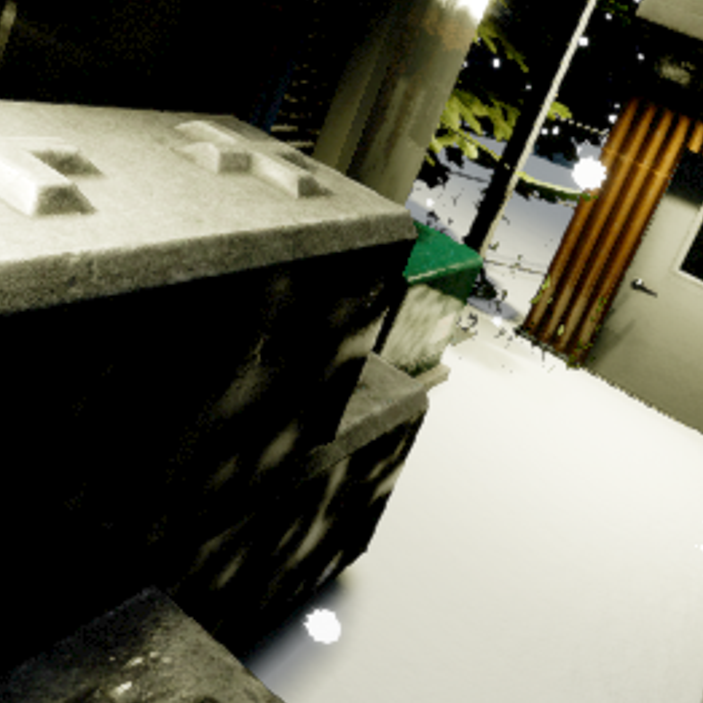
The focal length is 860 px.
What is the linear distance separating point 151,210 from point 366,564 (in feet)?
10.2

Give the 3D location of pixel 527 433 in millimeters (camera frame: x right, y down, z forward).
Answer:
(1373, 569, 6954)

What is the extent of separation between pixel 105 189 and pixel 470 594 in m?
3.51

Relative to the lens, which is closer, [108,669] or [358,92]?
[108,669]

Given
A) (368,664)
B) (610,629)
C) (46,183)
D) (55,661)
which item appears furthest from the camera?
(610,629)

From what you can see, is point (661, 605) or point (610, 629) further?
point (661, 605)

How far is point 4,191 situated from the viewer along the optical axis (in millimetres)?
1847

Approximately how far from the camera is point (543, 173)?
19591 mm

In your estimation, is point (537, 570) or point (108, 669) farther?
point (537, 570)

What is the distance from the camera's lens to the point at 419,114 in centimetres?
485

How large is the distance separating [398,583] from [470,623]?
409 millimetres

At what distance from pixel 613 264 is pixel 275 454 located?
6.47 meters

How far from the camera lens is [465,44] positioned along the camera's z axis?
4.85 meters

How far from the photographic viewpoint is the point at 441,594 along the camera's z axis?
15.9ft

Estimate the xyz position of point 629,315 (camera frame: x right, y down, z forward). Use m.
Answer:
(2.83, -0.42, 8.79)

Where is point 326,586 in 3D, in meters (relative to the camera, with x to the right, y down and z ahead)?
(-0.12, 1.08, 4.56)

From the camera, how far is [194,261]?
204 cm

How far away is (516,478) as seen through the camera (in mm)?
6235

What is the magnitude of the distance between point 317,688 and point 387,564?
3.23ft

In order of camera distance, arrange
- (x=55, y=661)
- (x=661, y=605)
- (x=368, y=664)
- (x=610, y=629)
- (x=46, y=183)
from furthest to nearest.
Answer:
(x=661, y=605) > (x=610, y=629) > (x=368, y=664) > (x=55, y=661) > (x=46, y=183)

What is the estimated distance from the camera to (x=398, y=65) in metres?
4.33

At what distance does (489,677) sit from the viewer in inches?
175

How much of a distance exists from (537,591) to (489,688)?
910mm
